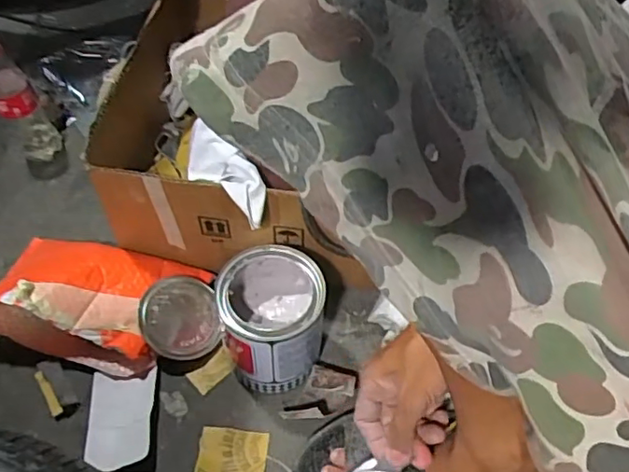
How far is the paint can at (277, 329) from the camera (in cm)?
61.3
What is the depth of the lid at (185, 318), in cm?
65.5
